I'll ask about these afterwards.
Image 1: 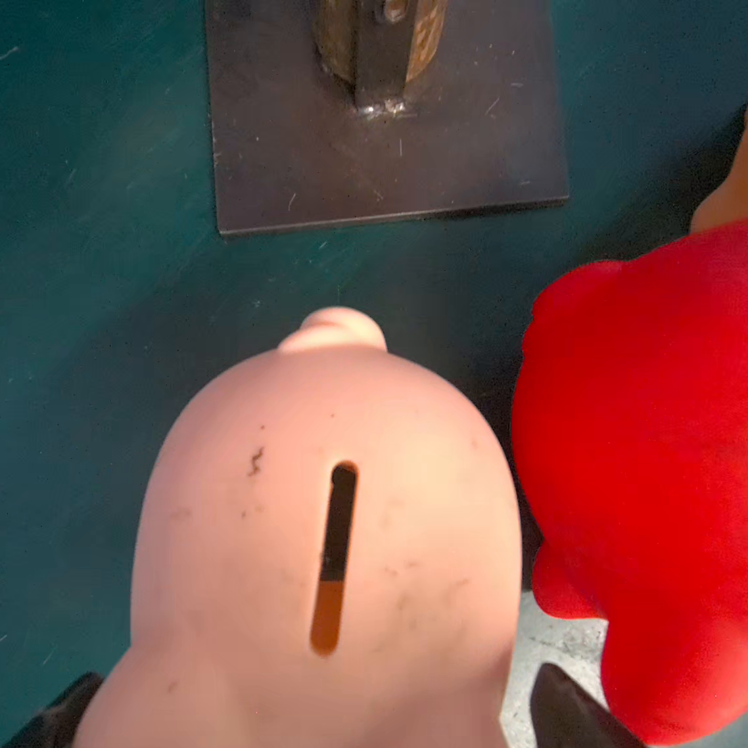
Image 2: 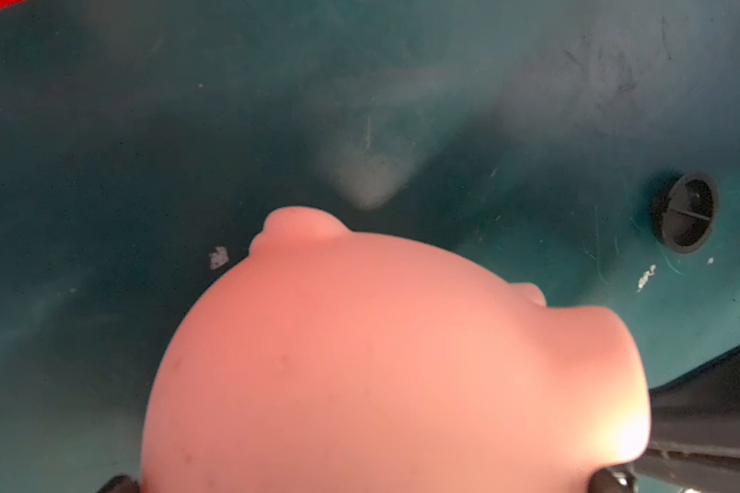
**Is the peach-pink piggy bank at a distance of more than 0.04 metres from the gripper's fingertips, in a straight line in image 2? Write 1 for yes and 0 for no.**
0

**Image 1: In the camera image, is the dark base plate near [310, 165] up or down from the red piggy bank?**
up

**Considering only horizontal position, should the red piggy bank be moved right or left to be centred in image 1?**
left

